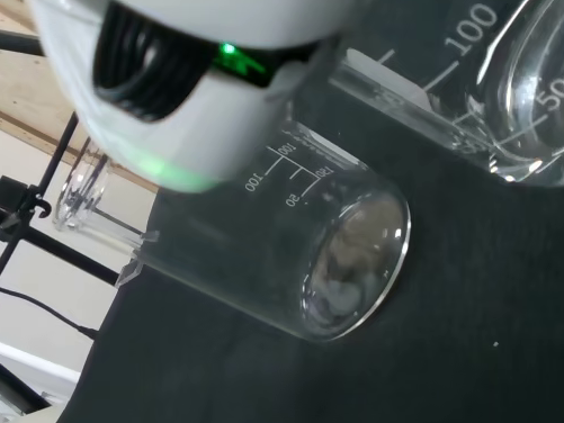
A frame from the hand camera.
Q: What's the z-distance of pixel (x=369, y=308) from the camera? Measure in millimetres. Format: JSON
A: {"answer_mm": 218}
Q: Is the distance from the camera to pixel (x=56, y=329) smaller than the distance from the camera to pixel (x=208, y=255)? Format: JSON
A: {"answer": false}
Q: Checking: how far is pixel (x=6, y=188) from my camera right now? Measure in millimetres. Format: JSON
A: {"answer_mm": 718}
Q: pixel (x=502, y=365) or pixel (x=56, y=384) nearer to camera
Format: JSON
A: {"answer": "pixel (x=502, y=365)"}
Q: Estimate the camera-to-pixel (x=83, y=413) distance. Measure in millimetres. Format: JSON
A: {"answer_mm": 434}
